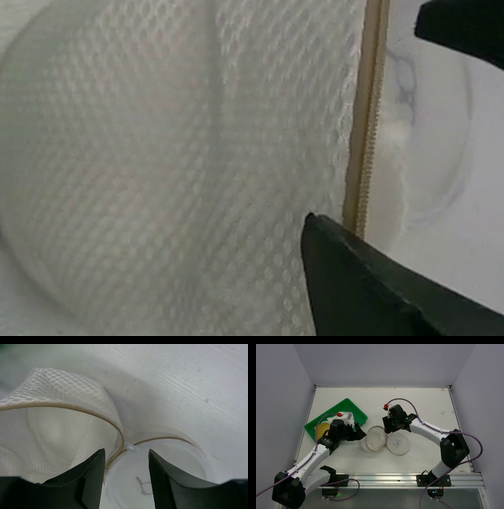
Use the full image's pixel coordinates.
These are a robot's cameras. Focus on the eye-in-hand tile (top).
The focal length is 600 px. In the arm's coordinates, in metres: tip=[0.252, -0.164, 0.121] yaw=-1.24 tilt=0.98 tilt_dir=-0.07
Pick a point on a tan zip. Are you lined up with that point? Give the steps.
Tan zip: at (370, 84)
Going straight down, the gripper lands at: (97, 203)
Error right in the picture ≈ 0.050 m
Error up in the picture ≈ 0.035 m
Picture right, in the arm's axes = (cos(yaw), sin(yaw)) = (cos(-1.24), sin(-1.24)) = (0.325, -0.946)
Picture up, in the arm's axes = (-sin(yaw), cos(yaw)) = (0.946, 0.325)
Move = error right × picture right + error up × picture up = 0.050 × (0.325, -0.946) + 0.035 × (0.946, 0.325) = (0.049, -0.036) m
Goal = tip + move = (0.252, -0.164) + (0.049, -0.036) = (0.301, -0.200) m
Length of the move = √(0.049² + (-0.036)²) = 0.061 m
Lined up (within 0.02 m)? 0.061 ≥ 0.02, so no
